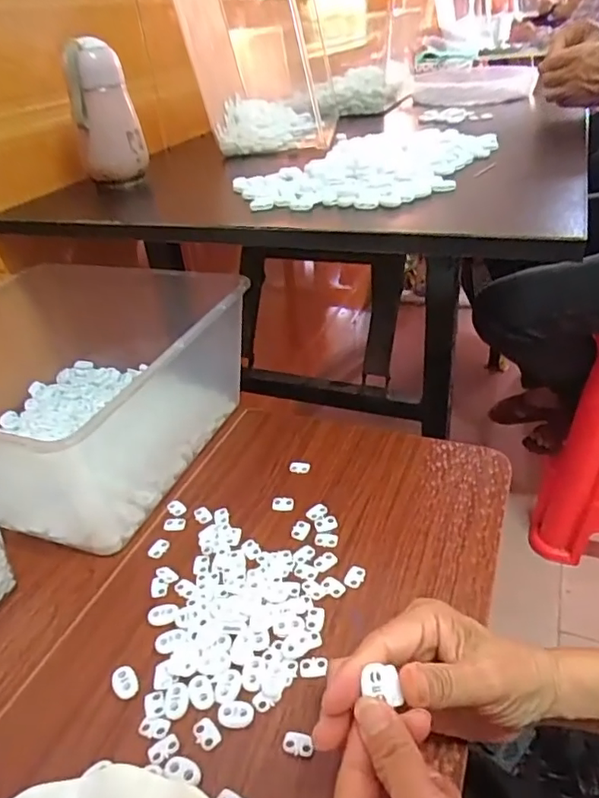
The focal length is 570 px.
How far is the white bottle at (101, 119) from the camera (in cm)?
65.2
